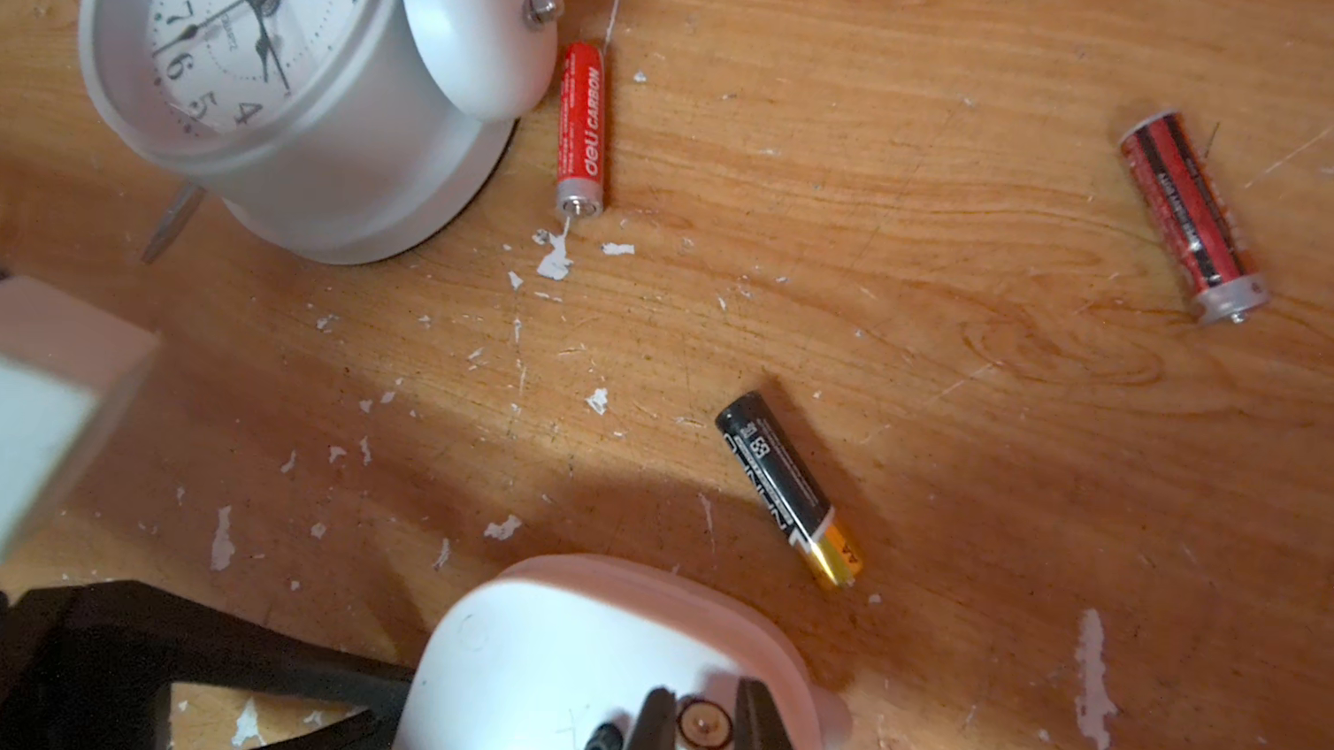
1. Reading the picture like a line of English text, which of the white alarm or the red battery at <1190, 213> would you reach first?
the white alarm
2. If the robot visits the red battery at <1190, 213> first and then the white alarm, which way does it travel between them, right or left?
left
